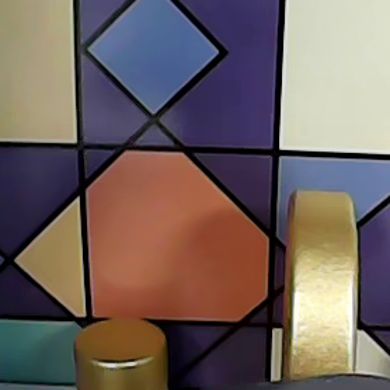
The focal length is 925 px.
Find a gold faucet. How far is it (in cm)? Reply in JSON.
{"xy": [320, 286], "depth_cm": 20.4}
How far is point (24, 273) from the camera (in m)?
0.287
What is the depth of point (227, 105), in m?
0.267
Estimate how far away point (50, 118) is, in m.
0.266
